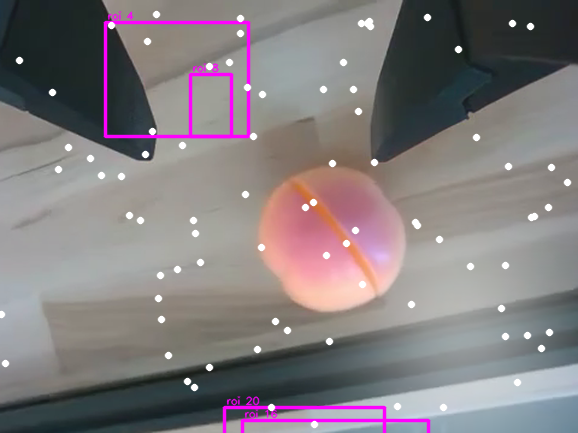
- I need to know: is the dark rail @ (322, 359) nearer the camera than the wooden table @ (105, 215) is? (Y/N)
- Y.
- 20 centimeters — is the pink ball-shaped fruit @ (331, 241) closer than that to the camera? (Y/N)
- Y.
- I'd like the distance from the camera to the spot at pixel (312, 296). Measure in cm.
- 13.4 centimeters.
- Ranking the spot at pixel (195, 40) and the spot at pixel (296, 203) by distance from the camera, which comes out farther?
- The spot at pixel (195, 40).
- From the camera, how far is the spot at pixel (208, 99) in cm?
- 17.8 centimeters.
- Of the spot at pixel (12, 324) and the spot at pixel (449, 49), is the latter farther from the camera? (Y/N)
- N.
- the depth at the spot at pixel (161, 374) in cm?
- 19.5 centimeters.
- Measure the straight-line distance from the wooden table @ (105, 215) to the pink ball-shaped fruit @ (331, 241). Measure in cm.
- 12.5 centimeters.
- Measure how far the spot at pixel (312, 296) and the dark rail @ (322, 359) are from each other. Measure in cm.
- 4.3 centimeters.
